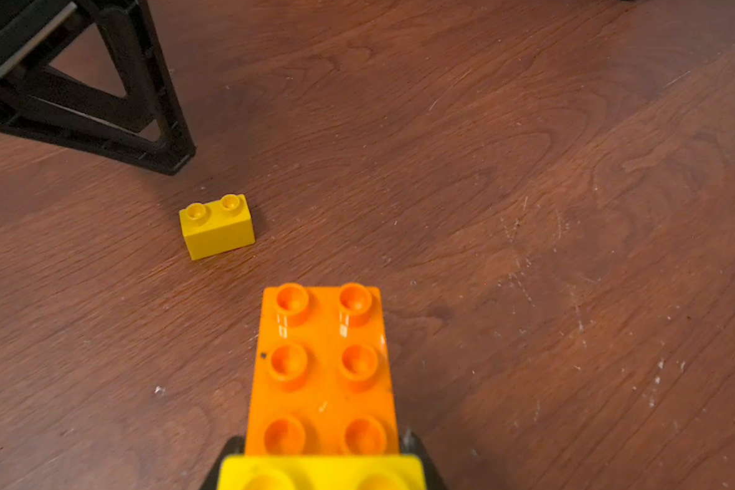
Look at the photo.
(1) If a sonar at the camera pinged, whose echo would come back first, the carrot or the loose small yellow lego brick at (216,226)?
Solution: the carrot
(2) If the gripper always grabs whichever remaining object is closest to the camera, would it grab the carrot later than the loose small yellow lego brick at (216,226)?
Solution: no
(3) To protect a centred gripper from the loose small yellow lego brick at (216,226), on which side should a bumper pad go, left or right?
Solution: left
(4) To centre the loose small yellow lego brick at (216,226) in a zoomed-in view, which direction should the image itself be dragged, right or left?
Solution: right
(5) With y measured upward from the image's bottom edge, is the y of the loose small yellow lego brick at (216,226) greater than the y of the carrot?
Solution: yes
